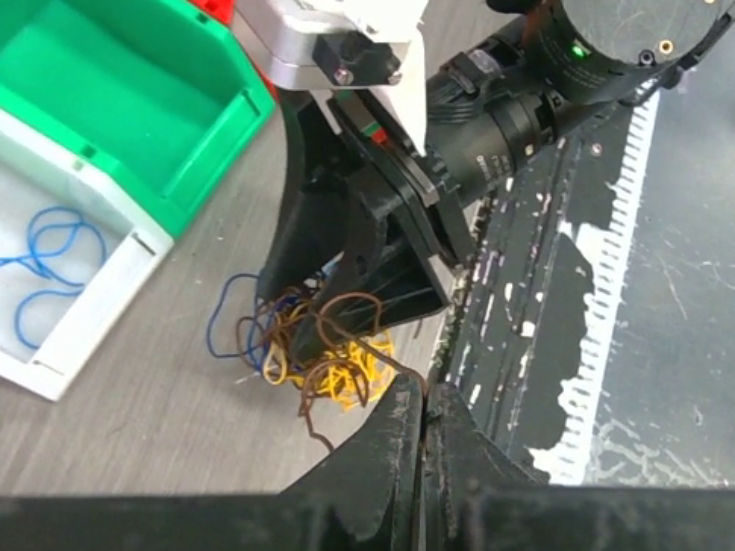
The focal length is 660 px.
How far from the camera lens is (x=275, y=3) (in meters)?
0.204

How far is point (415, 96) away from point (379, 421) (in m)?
0.158

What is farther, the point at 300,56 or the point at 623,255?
the point at 623,255

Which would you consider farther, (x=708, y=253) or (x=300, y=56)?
(x=708, y=253)

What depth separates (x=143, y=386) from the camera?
1.428 ft

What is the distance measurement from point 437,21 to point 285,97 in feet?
1.100

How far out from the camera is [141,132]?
0.477 metres

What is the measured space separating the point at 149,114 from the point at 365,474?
445 mm

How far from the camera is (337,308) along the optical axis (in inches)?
11.92

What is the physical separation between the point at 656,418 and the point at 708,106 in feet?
1.013

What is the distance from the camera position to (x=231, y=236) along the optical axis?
1.553 feet

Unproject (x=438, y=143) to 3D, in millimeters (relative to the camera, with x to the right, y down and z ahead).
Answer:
(30, -54, 269)

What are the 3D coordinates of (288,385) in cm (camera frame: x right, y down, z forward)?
(-5.3, 7.6, 45.5)

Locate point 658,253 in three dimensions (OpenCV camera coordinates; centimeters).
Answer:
(25.3, -1.9, 54.9)

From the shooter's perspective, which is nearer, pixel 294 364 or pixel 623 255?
pixel 294 364

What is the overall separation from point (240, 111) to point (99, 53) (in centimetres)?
11.3

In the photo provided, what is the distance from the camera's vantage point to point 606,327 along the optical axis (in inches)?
20.45

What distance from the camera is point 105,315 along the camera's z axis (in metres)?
0.403

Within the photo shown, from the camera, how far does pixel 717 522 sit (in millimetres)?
31

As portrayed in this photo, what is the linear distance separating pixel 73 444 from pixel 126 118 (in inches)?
8.73

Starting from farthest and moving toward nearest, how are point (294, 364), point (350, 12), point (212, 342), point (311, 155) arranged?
1. point (212, 342)
2. point (294, 364)
3. point (311, 155)
4. point (350, 12)

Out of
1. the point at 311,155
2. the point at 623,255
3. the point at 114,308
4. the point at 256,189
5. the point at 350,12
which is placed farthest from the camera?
the point at 623,255

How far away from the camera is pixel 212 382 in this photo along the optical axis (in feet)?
1.461
